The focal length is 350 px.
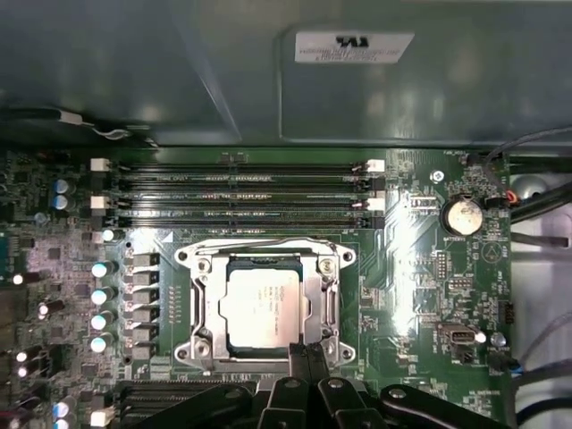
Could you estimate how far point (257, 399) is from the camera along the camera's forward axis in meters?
0.106

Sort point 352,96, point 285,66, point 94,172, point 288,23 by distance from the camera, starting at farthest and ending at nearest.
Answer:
point 94,172 → point 352,96 → point 285,66 → point 288,23

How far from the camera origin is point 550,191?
0.215 metres

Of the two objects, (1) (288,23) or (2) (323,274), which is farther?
(2) (323,274)

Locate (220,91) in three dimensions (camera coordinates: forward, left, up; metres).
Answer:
(0.129, 0.024, 0.046)

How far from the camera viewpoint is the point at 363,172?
0.195m

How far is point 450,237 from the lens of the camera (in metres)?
0.204

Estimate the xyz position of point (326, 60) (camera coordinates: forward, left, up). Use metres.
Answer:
(0.103, -0.012, 0.046)

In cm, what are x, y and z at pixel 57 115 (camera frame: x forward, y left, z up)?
(15.6, 10.2, 4.6)

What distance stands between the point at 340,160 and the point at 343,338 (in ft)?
0.334

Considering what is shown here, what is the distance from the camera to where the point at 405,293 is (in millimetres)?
203

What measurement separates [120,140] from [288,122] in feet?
0.324

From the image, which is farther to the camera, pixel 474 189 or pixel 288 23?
pixel 474 189

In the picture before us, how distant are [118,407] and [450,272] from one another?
0.199 meters

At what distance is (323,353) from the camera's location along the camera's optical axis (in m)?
0.146

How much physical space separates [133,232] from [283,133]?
10.3 centimetres

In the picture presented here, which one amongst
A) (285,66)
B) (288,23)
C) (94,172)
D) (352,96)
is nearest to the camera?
(288,23)

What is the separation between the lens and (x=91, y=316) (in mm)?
201

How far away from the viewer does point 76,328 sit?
201 mm

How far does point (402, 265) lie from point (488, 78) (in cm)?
11.5

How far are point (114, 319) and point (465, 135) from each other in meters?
0.218

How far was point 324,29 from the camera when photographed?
8.7cm

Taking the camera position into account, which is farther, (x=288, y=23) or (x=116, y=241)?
(x=116, y=241)
